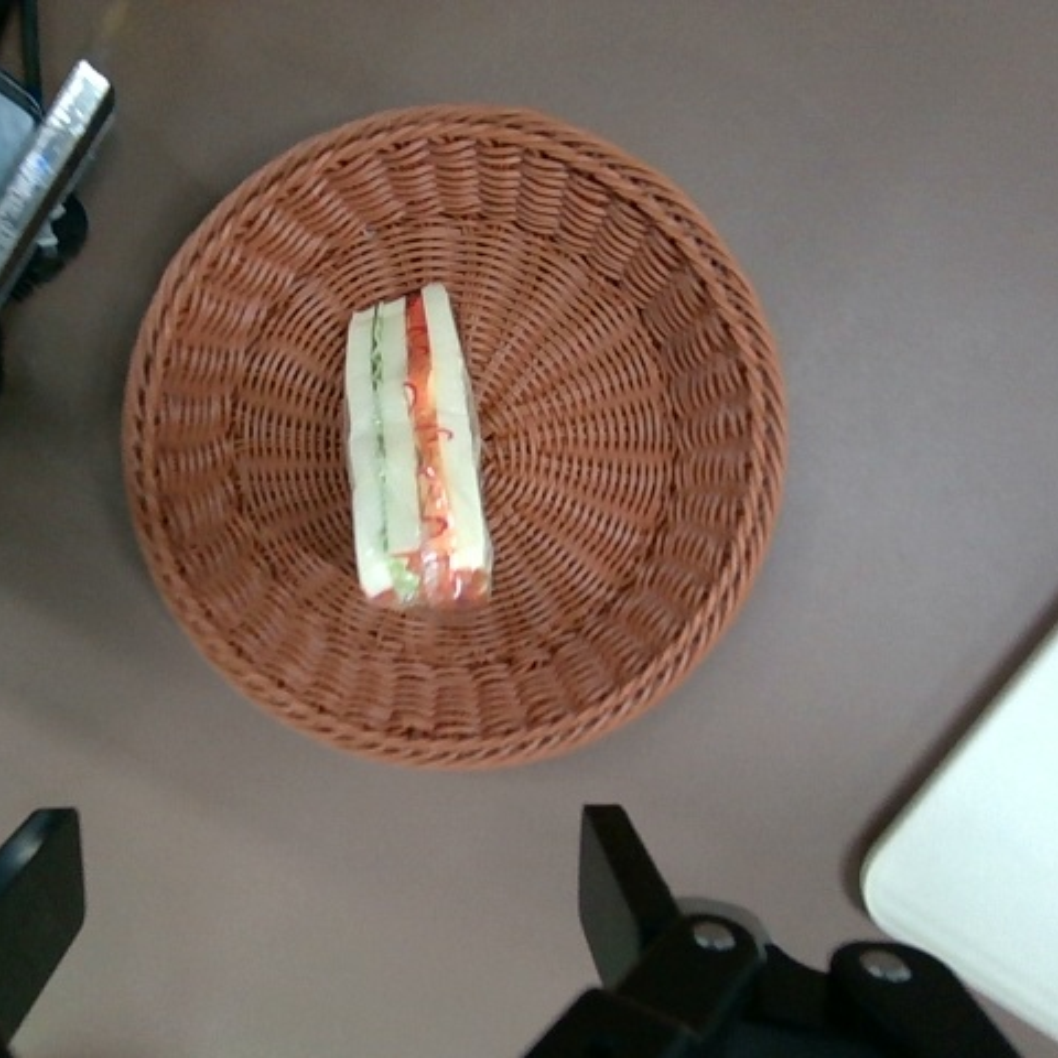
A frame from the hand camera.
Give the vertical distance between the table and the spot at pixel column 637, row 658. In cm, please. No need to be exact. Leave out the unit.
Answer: 5
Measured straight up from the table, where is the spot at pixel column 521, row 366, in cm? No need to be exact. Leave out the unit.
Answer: 2
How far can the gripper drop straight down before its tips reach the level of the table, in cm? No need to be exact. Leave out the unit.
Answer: 28
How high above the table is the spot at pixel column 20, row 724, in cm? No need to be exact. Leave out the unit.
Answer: 0
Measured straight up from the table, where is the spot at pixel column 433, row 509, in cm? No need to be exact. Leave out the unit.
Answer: 12
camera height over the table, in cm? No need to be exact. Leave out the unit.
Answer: 43
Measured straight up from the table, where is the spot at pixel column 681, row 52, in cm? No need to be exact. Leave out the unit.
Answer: 0
